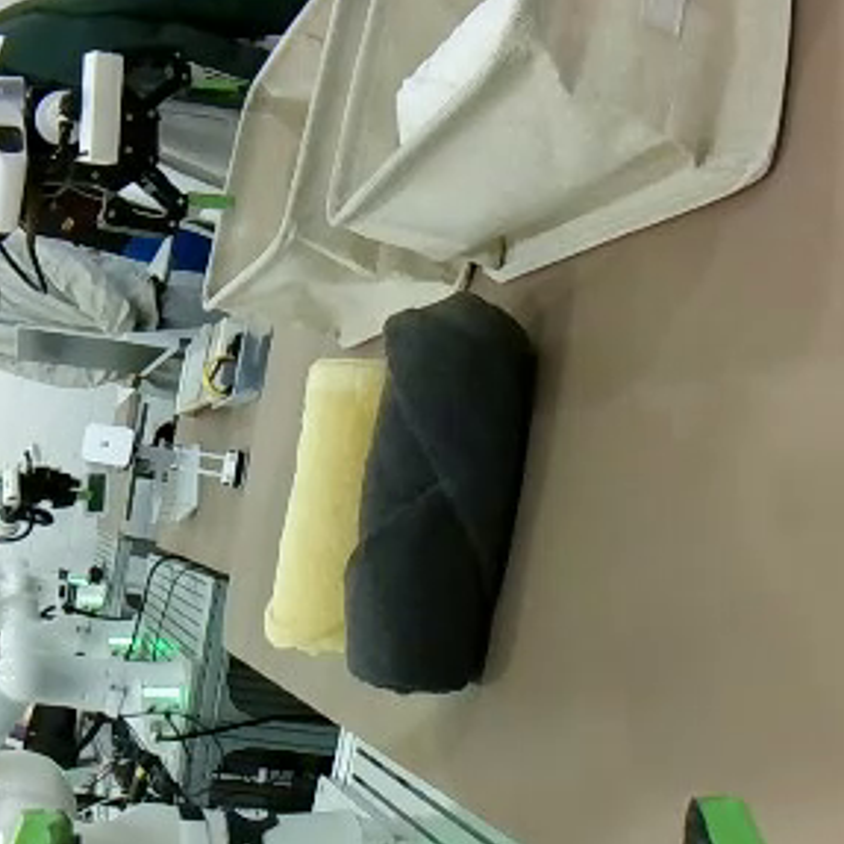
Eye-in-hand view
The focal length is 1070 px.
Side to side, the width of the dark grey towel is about 3 inches.
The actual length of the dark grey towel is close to 9 inches.
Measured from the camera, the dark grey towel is 22 inches away.
